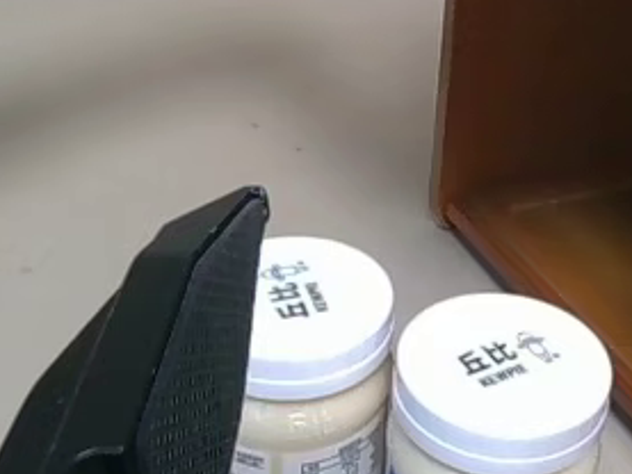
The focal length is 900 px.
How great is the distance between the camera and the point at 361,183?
0.451 m

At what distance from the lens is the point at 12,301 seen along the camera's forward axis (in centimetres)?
38.4

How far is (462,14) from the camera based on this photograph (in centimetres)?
36.1

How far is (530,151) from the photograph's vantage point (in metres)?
0.408

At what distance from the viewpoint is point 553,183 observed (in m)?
0.422

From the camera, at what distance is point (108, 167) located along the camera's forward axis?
46.4 cm

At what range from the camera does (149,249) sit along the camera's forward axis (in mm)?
93

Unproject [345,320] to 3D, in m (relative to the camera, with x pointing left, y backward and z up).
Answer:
(-0.008, -0.235, -0.021)

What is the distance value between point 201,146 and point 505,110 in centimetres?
16.7

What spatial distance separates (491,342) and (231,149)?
0.275 metres

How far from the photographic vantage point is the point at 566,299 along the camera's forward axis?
1.116 ft

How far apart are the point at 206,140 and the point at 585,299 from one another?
0.226 meters

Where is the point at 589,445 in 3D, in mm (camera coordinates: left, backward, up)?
(-65, -213, -50)

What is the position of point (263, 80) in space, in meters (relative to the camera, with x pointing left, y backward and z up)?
(0.030, -0.540, 0.093)

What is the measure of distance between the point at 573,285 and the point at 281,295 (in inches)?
6.13

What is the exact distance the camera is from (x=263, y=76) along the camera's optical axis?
546 millimetres
